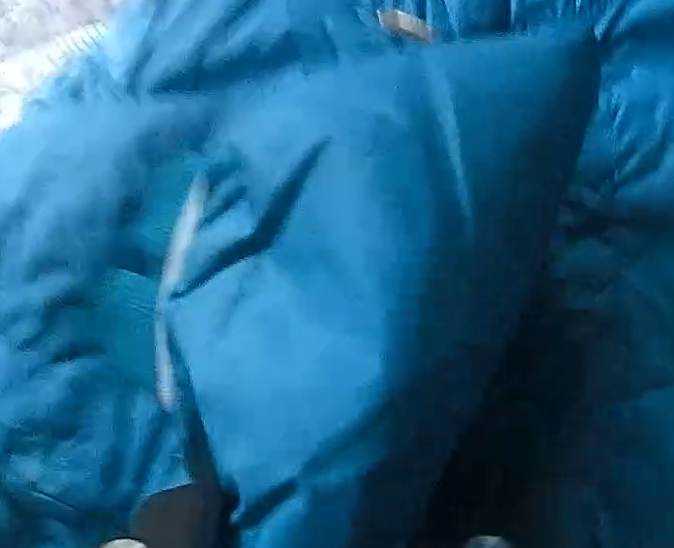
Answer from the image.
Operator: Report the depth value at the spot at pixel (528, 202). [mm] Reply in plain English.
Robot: The distance between the lens and the spot at pixel (528, 202) is 92 mm.
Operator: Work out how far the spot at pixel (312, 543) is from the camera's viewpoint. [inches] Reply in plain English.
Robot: The depth of the spot at pixel (312, 543) is 3.1 in.
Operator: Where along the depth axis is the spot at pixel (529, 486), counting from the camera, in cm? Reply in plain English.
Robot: From where the picture was taken, the spot at pixel (529, 486) is about 11.3 cm away.
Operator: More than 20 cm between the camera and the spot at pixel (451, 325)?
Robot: no
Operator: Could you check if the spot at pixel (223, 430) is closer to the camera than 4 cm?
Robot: no
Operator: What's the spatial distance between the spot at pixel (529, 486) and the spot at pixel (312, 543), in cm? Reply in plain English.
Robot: In the real scene, the spot at pixel (529, 486) and the spot at pixel (312, 543) are separated by 5.6 cm, point to point.
